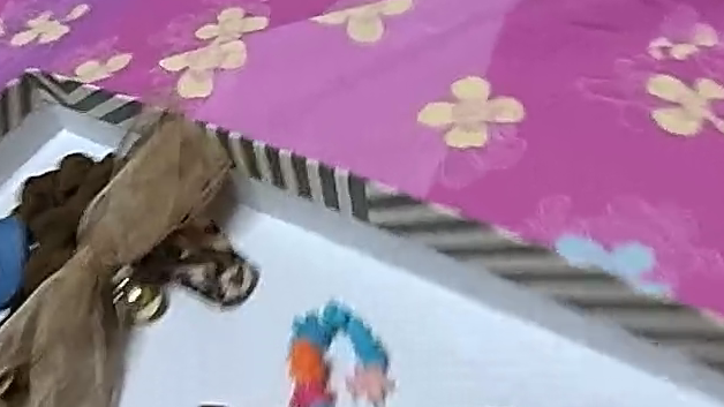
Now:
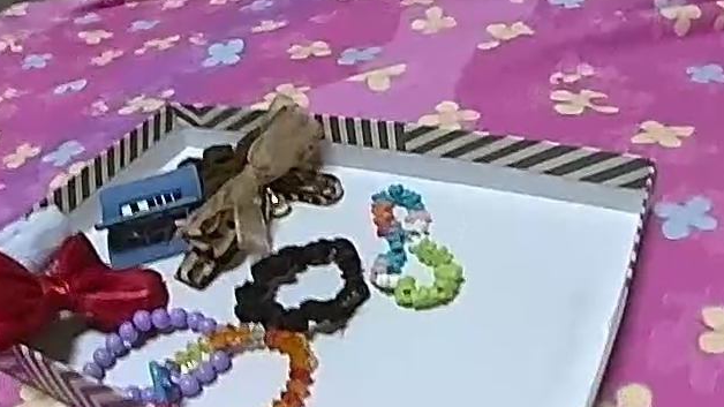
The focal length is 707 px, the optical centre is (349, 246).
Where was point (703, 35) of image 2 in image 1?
out of view
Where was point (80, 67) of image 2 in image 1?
out of view
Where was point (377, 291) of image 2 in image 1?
out of view
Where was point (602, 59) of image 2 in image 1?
out of view
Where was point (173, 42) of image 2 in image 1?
out of view
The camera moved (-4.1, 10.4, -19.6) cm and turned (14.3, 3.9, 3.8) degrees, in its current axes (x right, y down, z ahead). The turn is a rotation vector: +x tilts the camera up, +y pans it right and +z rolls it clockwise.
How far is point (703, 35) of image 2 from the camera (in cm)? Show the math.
Same point in image 1: out of view, so can't triangulate
Estimated depth: about 52.8 cm
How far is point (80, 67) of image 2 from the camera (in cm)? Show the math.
Same point in image 1: out of view, so can't triangulate
Estimated depth: about 71.5 cm
